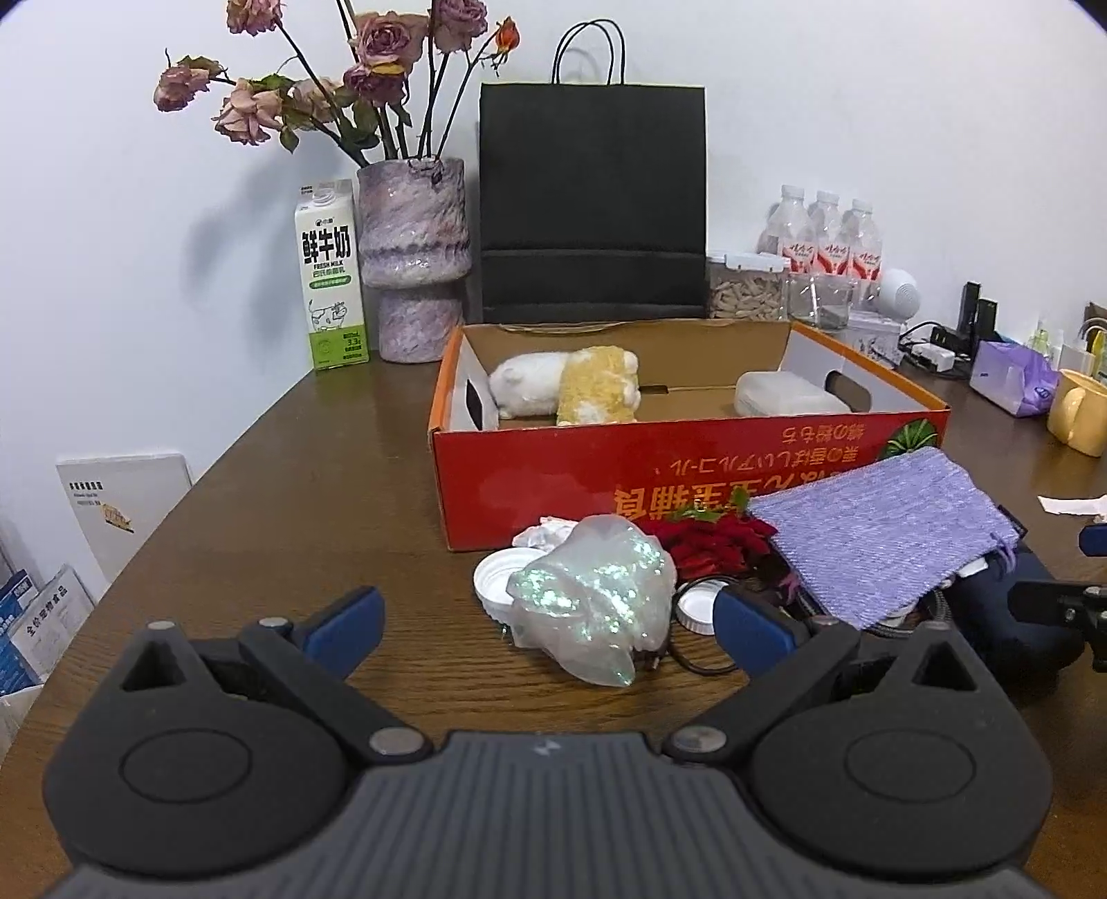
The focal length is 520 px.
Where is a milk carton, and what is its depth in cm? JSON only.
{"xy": [324, 214], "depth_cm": 51.9}
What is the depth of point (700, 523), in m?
0.219
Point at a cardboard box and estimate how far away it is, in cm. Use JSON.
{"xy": [685, 451], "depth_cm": 25.5}
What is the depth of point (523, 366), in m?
0.407
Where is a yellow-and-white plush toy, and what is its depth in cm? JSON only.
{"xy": [597, 391], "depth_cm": 35.2}
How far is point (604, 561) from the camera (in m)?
0.181
